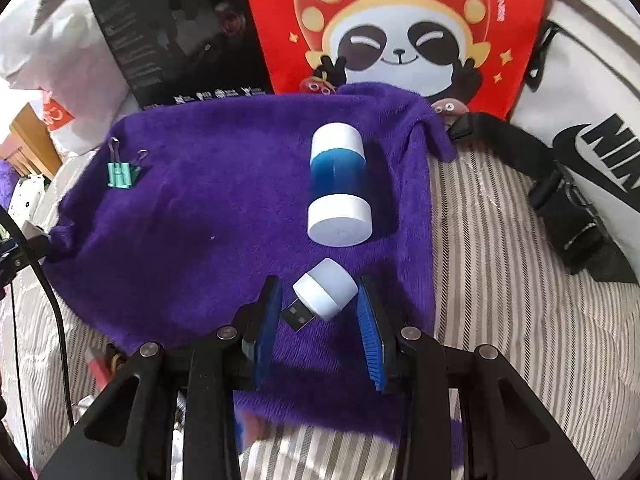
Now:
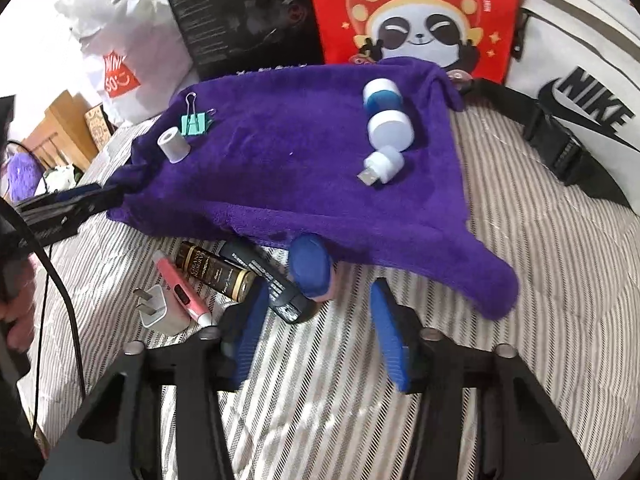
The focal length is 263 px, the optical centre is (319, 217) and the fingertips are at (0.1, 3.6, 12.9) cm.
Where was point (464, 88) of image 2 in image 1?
[457, 130]
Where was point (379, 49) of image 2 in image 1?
[341, 70]
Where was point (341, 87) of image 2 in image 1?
[288, 127]
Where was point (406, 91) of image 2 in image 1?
[375, 132]
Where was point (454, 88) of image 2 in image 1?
[443, 128]
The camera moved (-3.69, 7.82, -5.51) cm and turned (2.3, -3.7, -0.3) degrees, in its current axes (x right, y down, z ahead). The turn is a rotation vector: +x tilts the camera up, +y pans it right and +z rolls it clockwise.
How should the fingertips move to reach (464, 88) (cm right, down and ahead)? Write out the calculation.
Match in image 1: (457, 130)
Lens distortion: too large to triangulate
Estimated depth ≈ 23.4 cm
Right of the camera ≈ 16.2 cm
Down from the camera ≈ -14.3 cm
Offset = (right, down, depth) − fingertips = (16.2, -14.3, 23.4) − (0.1, 3.6, 12.9) = (16.1, -17.9, 10.5) cm
Between the fingers? no
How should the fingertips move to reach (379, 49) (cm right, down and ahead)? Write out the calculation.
Match in image 1: (341, 70)
Lens distortion: too large to triangulate
Estimated depth ≈ 24.5 cm
Right of the camera ≈ 6.7 cm
Down from the camera ≈ -18.7 cm
Offset = (right, down, depth) − fingertips = (6.7, -18.7, 24.5) − (0.1, 3.6, 12.9) = (6.6, -22.3, 11.6) cm
Between the fingers? no
